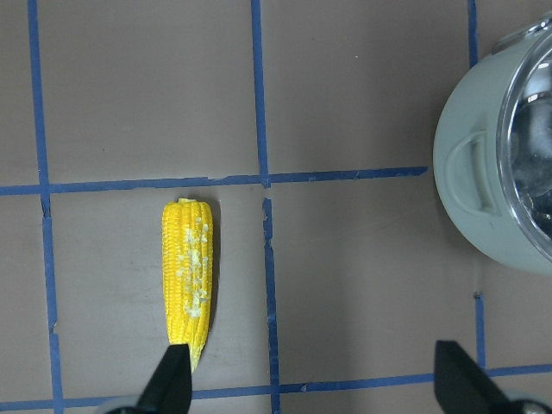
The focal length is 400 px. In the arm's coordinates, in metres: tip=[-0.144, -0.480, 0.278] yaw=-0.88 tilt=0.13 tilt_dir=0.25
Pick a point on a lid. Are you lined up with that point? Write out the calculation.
Lid: at (523, 134)
Where the gripper would land: (277, 261)
Error right in the image ≈ 0.248 m
Error up in the image ≈ 0.129 m
Image right, in the arm's axes = (cos(yaw), sin(yaw)) = (cos(-0.88), sin(-0.88)) = (0.637, -0.771)
Image up, in the arm's axes = (-sin(yaw), cos(yaw)) = (0.771, 0.637)
Move = error right × image right + error up × image up = 0.248 × (0.637, -0.771) + 0.129 × (0.771, 0.637) = (0.257, -0.109) m
Goal = tip + move = (-0.144, -0.480) + (0.257, -0.109) = (0.113, -0.589) m
Distance to move = √(0.257² + (-0.109)²) = 0.279 m
Lined up (within 0.02 m)? 0.279 ≥ 0.02, so no
